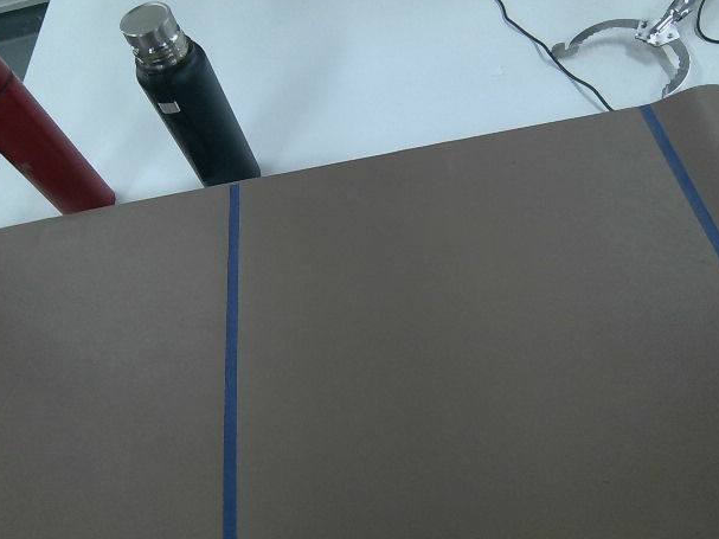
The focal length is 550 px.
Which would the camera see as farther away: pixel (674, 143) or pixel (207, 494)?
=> pixel (674, 143)
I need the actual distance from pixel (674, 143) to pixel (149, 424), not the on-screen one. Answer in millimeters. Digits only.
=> 503
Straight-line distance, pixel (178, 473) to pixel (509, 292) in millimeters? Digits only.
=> 288
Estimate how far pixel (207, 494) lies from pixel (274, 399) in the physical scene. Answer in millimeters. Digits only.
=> 80
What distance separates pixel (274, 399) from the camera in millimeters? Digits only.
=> 424
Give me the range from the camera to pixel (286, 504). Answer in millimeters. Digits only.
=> 383
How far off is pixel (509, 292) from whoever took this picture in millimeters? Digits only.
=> 438
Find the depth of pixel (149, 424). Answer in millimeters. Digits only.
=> 430
